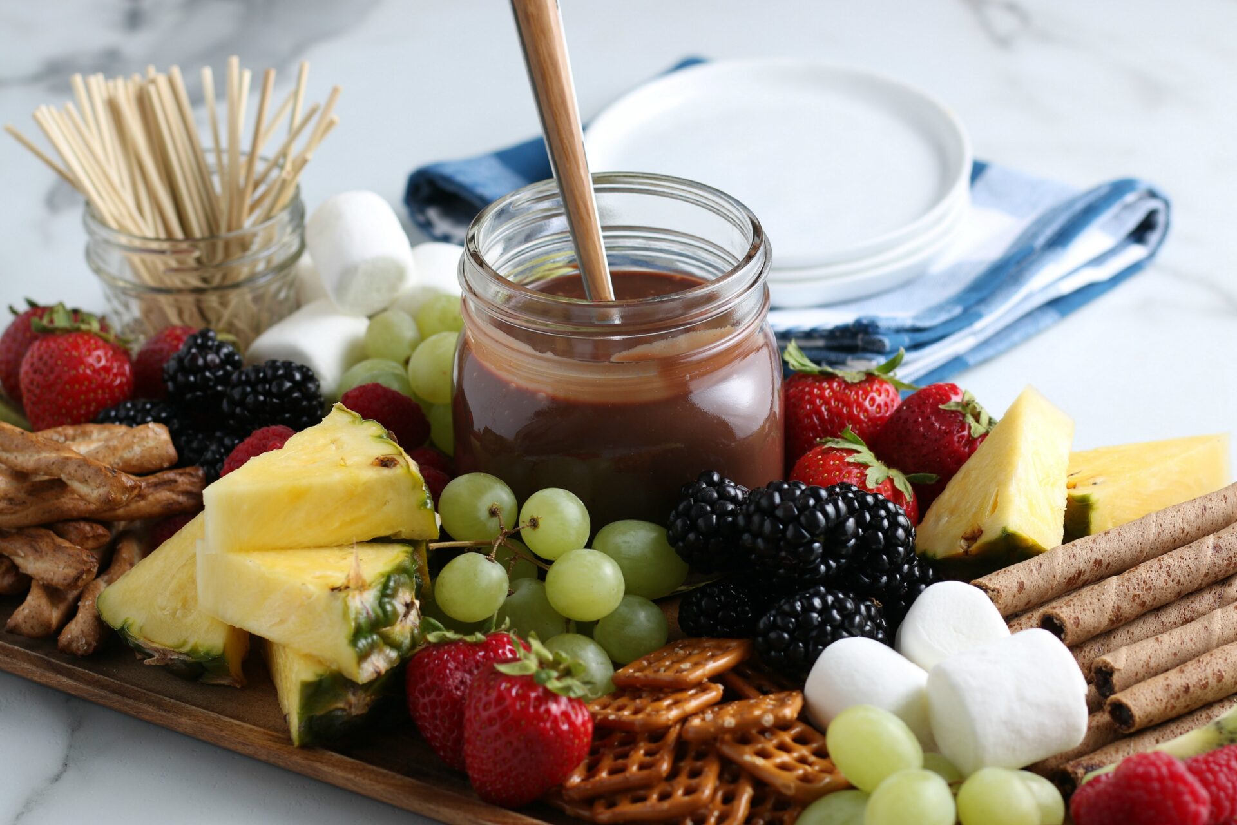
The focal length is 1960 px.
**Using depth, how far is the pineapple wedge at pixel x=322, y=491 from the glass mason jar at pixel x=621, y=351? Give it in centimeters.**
Best guess: 8.2 cm.

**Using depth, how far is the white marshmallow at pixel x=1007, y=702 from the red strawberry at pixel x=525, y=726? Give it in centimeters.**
Best guess: 10.8 cm.

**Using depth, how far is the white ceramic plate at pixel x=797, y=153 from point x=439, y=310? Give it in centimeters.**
Best guess: 21.4 cm.

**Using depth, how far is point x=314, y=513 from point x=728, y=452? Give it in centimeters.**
Best guess: 10.9 cm.

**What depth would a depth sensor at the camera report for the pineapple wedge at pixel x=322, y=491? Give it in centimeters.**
46.3 cm or so.

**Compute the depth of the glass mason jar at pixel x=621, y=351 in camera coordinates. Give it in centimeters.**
48.5 cm.

